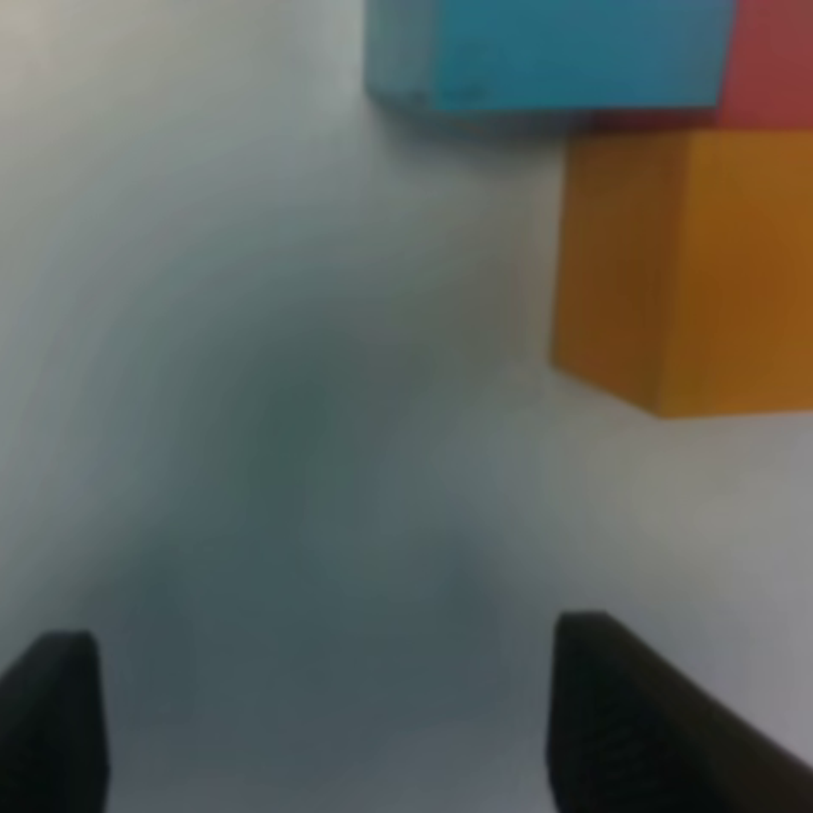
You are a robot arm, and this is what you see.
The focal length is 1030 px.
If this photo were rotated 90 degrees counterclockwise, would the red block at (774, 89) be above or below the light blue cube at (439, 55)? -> above
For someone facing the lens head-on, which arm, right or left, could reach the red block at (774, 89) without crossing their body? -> left
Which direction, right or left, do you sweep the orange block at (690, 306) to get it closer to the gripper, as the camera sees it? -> left
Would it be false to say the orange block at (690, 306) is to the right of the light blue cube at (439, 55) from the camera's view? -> no
